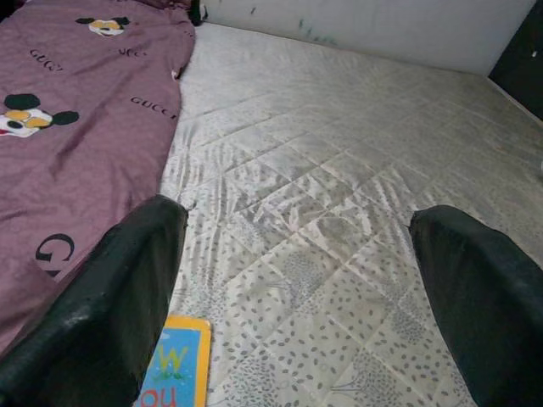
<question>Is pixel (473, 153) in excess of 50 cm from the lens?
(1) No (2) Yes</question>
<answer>2</answer>
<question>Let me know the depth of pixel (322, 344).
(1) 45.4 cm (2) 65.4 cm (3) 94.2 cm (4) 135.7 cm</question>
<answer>1</answer>
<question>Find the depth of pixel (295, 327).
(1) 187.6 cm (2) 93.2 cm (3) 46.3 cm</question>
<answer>3</answer>
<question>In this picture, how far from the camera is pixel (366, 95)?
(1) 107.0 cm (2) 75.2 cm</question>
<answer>1</answer>
